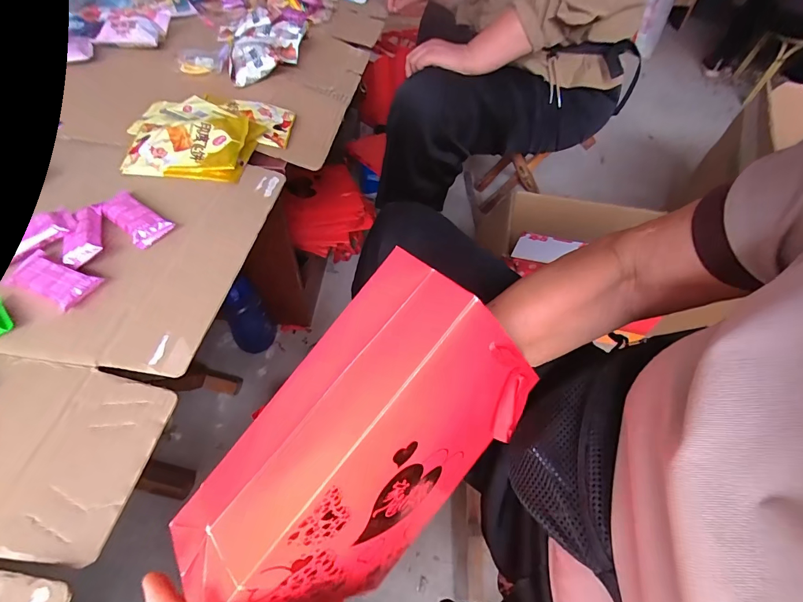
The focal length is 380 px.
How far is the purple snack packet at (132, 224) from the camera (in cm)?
43.6
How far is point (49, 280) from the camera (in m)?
0.362
